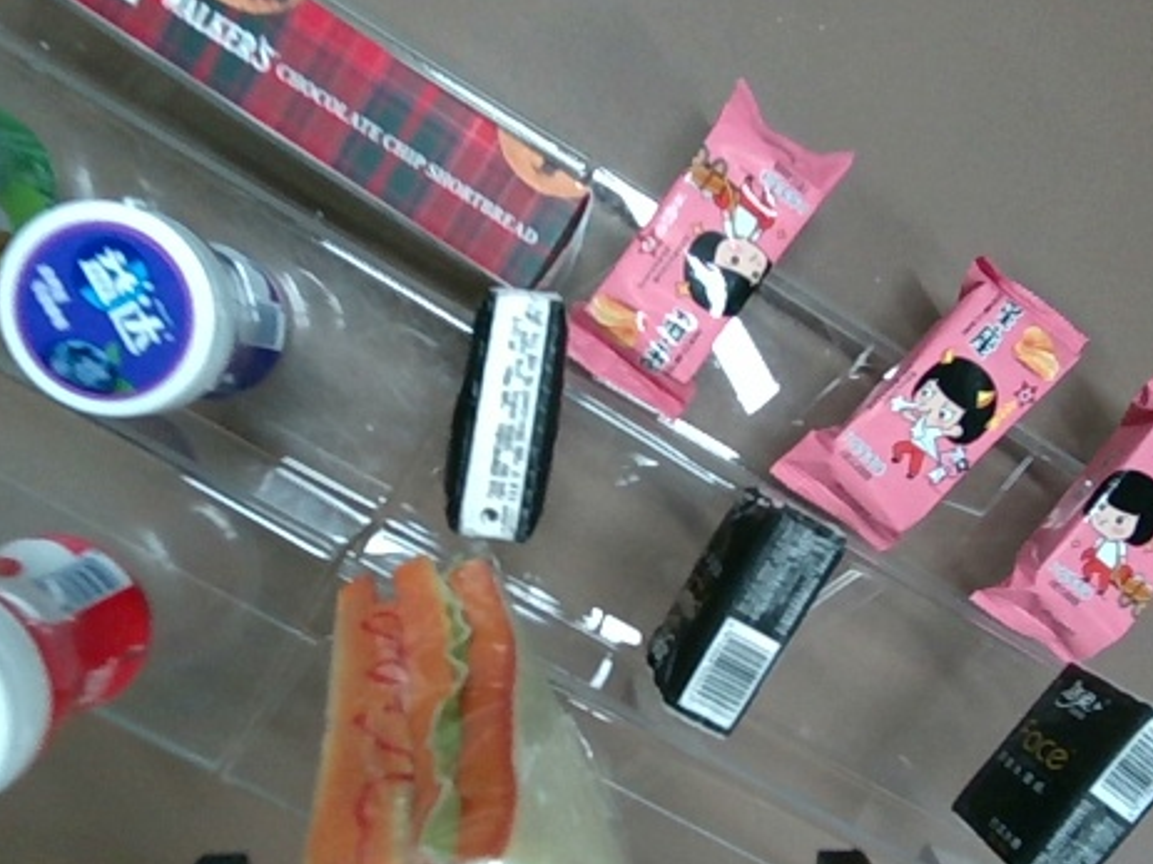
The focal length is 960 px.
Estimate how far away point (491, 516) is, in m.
0.286
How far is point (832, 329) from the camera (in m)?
0.427
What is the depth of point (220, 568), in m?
0.415
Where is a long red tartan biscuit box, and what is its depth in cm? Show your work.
Position in the image: (197, 1)
Edge pixels: (254, 120), (327, 11)
Span in the image = sqrt((327 - 254)**2 + (120 - 11)**2) = 131 px
Physical span ~ 4.0 cm
Depth = focal length * physical span / span in the image = 960 * 4.0 / 131 = 29.3 cm
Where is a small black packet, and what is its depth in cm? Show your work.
Position in the image: (1094, 755)
Edge pixels: (1007, 859), (1138, 700)
Span in the image = sqrt((1138 - 1007)**2 + (859 - 700)**2) = 206 px
Physical span ~ 6.9 cm
Depth = focal length * physical span / span in the image = 960 * 6.9 / 206 = 32.2 cm
